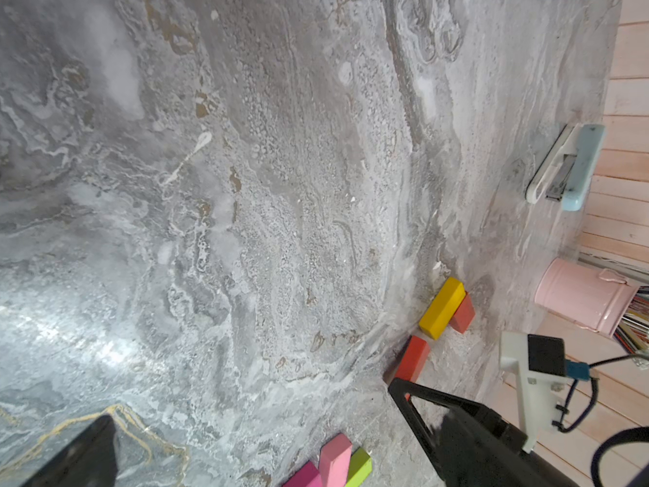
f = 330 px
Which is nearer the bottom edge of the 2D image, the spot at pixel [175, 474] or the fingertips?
the spot at pixel [175, 474]
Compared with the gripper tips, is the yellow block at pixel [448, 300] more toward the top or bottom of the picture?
top
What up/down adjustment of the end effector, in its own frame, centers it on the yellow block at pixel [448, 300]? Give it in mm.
down: 112 mm
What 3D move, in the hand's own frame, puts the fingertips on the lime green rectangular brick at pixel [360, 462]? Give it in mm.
right: 86 mm / down: 262 mm / forward: 145 mm
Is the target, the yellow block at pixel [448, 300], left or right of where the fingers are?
right
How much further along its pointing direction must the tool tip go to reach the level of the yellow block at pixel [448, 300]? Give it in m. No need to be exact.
~0.21 m
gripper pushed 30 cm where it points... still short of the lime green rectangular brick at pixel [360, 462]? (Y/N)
N
